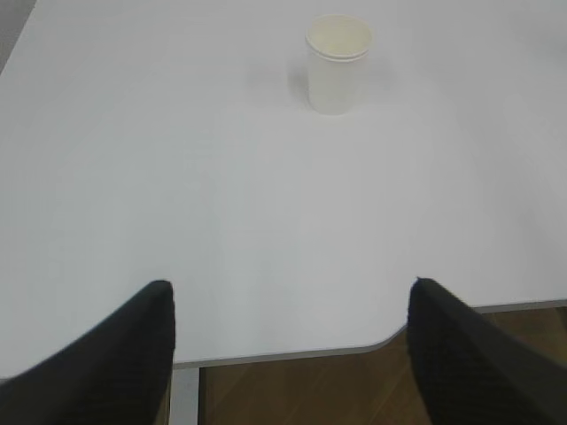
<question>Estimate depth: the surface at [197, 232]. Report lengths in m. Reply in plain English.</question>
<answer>About 0.397 metres from the camera.</answer>
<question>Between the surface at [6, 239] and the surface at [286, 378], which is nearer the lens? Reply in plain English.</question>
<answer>The surface at [6, 239] is in front.</answer>
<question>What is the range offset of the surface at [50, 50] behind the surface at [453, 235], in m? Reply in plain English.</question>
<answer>Around 0.167 metres, I think.</answer>
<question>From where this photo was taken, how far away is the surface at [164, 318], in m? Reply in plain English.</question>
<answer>About 0.110 metres from the camera.</answer>
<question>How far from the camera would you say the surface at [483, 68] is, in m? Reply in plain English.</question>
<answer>The surface at [483, 68] sits about 0.553 metres away.</answer>
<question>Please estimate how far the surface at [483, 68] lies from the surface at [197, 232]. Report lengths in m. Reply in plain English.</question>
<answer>Estimated: 0.414 metres.</answer>
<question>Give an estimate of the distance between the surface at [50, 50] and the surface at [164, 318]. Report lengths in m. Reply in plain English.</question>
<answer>Looks like 0.573 metres.</answer>
